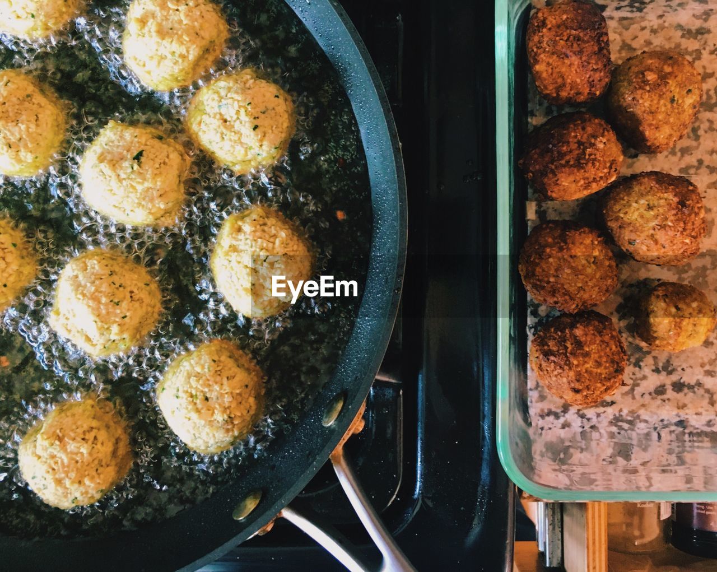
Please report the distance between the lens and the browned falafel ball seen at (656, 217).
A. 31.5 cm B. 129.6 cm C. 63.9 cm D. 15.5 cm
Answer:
A
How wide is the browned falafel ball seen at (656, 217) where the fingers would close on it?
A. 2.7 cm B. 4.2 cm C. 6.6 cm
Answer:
B
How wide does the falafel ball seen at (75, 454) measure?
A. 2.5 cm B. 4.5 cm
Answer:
B
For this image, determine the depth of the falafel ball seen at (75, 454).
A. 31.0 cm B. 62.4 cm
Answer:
A
